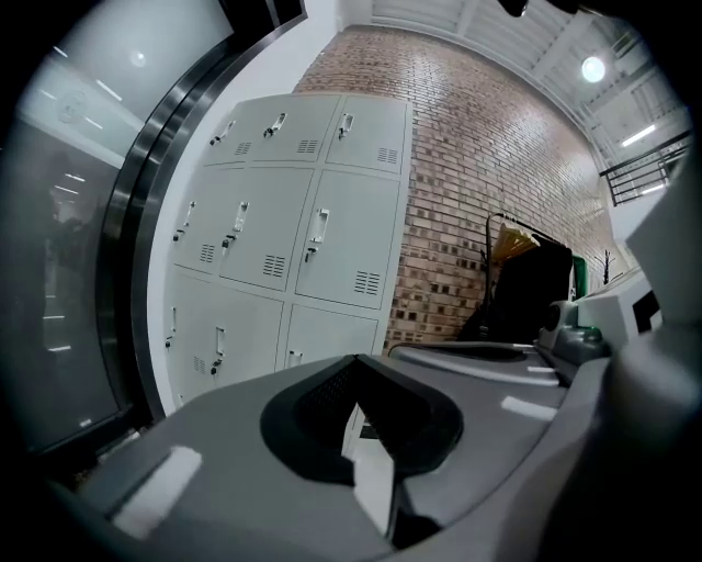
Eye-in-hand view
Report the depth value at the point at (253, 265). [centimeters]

48.3 cm or so.

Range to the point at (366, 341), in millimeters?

471 mm from the camera.

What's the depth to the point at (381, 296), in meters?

It's 0.476 m away.

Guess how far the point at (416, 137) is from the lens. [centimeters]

That's 91.7 cm.

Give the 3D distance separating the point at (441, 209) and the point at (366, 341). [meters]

Looks like 0.908 m.

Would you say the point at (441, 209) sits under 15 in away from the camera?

nope

